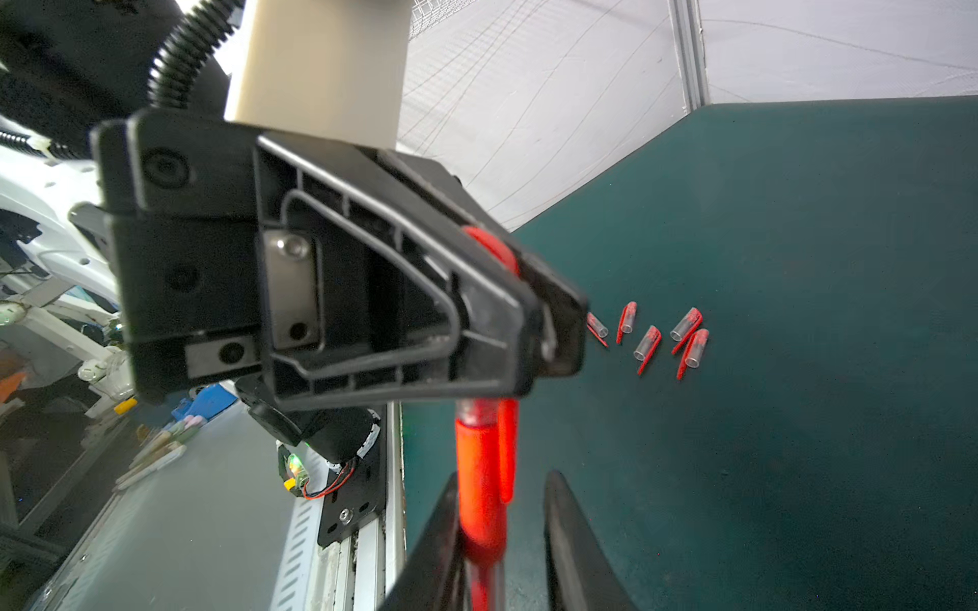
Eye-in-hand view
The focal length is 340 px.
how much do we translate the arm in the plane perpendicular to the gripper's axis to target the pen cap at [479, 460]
Left by 5 mm, up by 30 mm

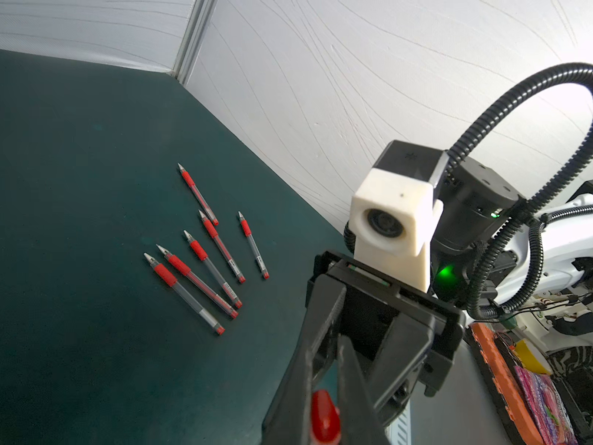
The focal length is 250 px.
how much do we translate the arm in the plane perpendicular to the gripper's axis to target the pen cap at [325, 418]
Right by 1 mm, down by 3 mm

